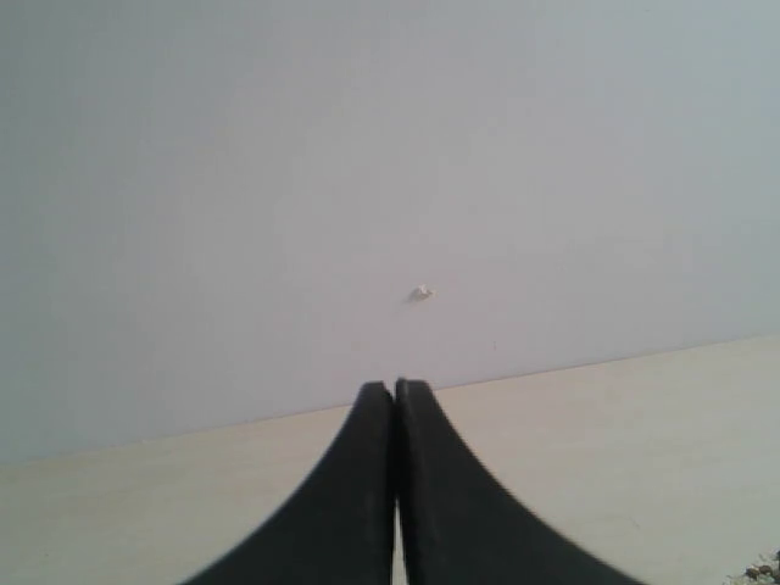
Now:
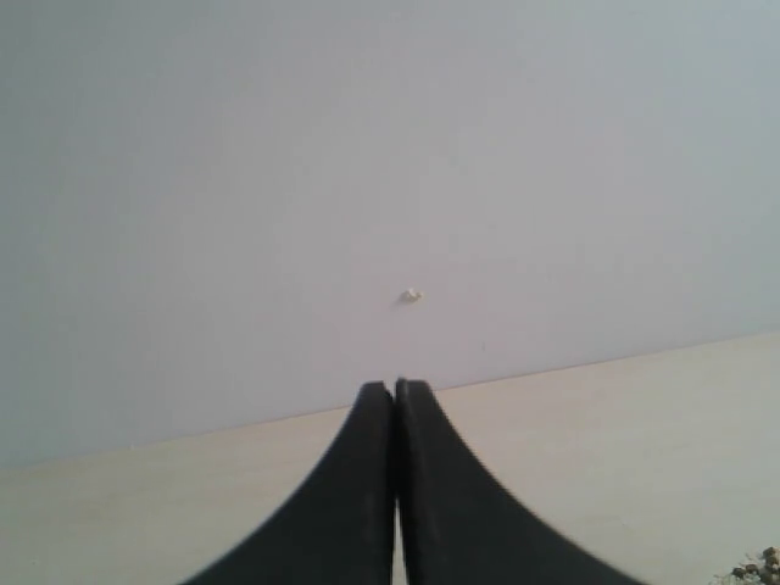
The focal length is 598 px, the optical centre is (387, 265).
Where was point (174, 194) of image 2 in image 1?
[183, 189]
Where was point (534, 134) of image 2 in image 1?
[544, 132]
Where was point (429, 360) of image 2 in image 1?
[437, 358]
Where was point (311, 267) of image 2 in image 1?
[319, 264]
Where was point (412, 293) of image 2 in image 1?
[423, 290]
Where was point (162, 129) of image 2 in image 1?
[172, 125]
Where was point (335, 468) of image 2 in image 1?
on the gripper
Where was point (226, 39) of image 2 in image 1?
[236, 35]
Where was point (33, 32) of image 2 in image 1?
[44, 26]
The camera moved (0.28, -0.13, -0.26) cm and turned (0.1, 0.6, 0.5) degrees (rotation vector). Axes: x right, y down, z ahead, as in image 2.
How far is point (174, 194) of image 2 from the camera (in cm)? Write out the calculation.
Same point in image 1: (183, 189)
Lens distortion: small
With the camera's turn undone = (183, 189) rotated by (-0.1, -0.6, -0.5) degrees = (175, 192)
Shift in y = 192 - 194 = -2 px, too small to triangulate
Depth: about 64.0 cm
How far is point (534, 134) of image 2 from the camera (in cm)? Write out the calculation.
Same point in image 1: (544, 132)
Lens distortion: small
With the camera's turn undone = (544, 132) rotated by (-0.1, -0.6, -0.5) degrees = (536, 132)
Shift in x = 536 - 534 = 2 px, too small to triangulate
Depth: about 73.3 cm
